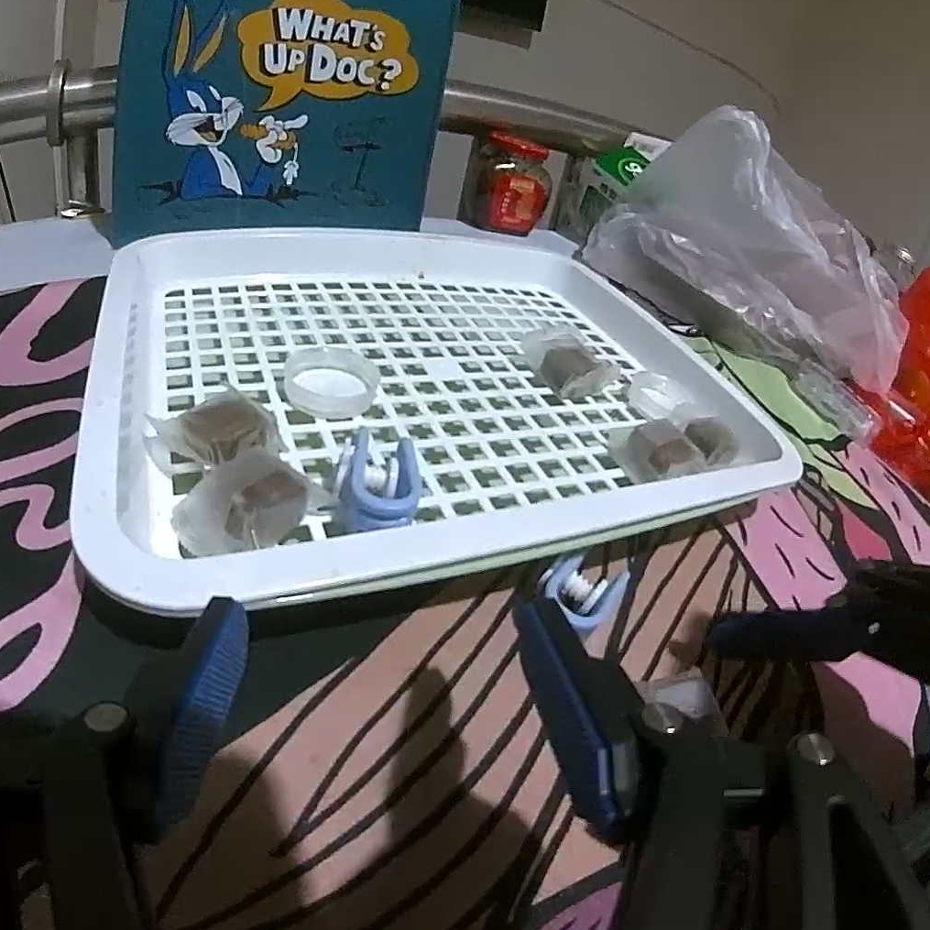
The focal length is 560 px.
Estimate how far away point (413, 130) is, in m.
0.407
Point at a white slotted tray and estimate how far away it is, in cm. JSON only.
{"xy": [519, 472], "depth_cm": 22.2}
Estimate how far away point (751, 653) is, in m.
0.156
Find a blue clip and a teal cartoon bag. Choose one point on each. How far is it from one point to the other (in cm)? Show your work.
Blue clip: at (377, 497), depth ~ 16.9 cm
Teal cartoon bag: at (286, 46), depth ~ 33.9 cm
Difference across the image ~ 33.4 cm
Depth difference = 33.9 - 16.9 = 17.0 cm
Distance = sqrt(difference across the image**2 + depth difference**2) = sqrt(33.4**2 + 17.0**2) = 37.5 cm
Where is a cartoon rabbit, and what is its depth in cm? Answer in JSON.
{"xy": [204, 116], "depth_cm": 35.1}
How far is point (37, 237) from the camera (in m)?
0.380
